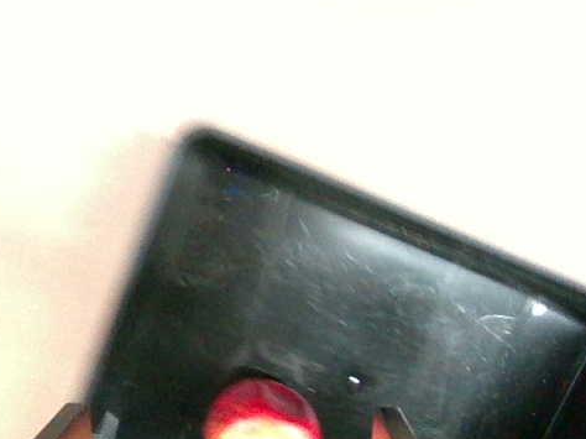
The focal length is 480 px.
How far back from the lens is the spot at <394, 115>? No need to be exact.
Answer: 0.32 m from the camera.
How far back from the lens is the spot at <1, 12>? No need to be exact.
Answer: 0.29 m from the camera.
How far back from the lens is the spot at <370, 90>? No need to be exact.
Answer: 0.32 m from the camera.
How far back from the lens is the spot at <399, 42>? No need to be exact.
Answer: 0.32 m from the camera.
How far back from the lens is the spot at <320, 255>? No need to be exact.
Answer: 0.33 m from the camera.
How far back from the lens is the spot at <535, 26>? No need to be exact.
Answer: 0.33 m from the camera.
